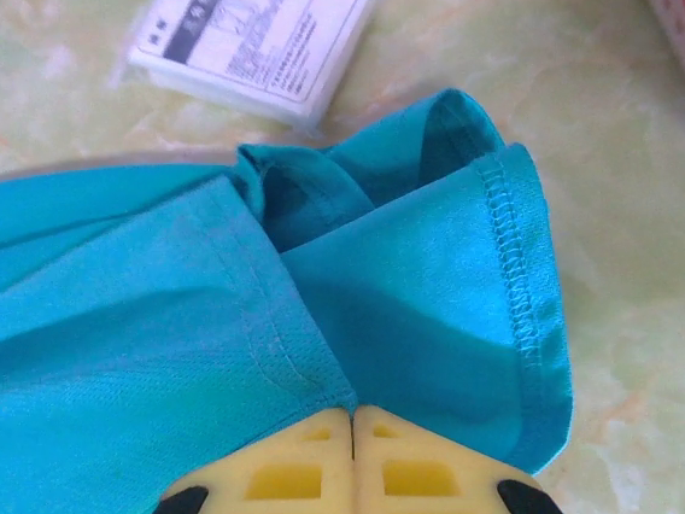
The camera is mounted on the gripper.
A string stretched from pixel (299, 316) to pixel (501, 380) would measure 6.1 cm.
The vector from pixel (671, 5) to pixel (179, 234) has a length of 18.9 cm.
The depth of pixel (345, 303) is 13.9 cm.
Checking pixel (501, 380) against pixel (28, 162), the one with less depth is pixel (501, 380).
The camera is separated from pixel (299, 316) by 13.0 cm.
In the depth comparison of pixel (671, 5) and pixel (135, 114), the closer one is pixel (671, 5).
